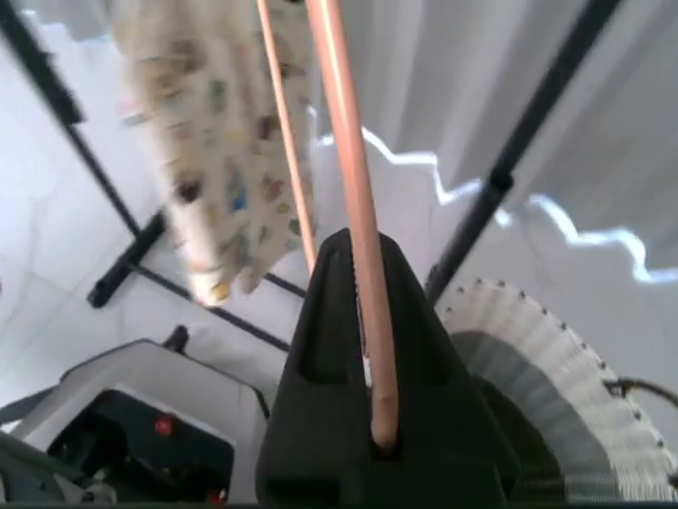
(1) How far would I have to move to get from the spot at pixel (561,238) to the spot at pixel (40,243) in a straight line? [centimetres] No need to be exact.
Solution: 146 centimetres
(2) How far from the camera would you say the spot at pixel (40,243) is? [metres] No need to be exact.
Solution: 1.20 metres
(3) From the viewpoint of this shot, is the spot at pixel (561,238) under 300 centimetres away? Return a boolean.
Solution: true
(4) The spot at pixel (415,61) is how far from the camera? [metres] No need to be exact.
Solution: 1.08 metres
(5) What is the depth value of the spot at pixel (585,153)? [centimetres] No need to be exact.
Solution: 112 centimetres
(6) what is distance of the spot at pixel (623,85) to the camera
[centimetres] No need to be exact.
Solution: 94 centimetres
